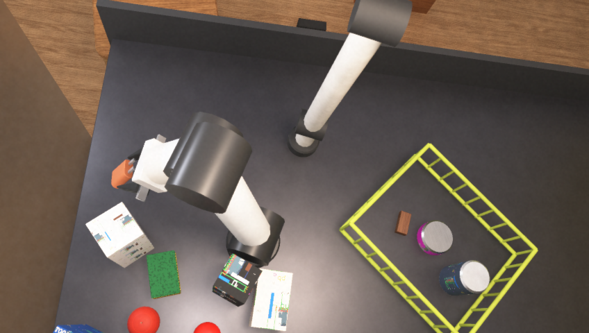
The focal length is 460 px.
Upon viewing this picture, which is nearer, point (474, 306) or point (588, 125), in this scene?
point (474, 306)

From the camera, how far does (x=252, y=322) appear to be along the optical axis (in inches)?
37.92

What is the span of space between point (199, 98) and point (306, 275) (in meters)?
0.524

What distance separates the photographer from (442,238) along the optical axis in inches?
44.75

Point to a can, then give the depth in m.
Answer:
(465, 278), 1.034 m

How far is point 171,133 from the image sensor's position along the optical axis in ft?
3.730

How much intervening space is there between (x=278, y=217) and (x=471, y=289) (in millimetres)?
468

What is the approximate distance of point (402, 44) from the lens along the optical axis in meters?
1.183

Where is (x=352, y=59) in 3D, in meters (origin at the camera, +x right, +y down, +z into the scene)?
(0.087, -0.160, 0.682)

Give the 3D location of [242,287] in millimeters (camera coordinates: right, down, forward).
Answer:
(-99, 228, 860)

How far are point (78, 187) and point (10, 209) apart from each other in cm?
56.7

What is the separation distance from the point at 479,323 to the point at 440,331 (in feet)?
0.329

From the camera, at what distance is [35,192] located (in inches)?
54.85

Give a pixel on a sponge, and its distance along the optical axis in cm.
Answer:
[163, 274], 99.2 cm

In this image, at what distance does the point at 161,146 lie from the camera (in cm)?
77.7

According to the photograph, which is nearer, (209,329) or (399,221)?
(209,329)

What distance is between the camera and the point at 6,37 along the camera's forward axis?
1126mm

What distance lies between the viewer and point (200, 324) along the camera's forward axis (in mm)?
978

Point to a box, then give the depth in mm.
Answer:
(271, 300), 984 mm

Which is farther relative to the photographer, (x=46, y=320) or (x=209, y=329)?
(x=46, y=320)
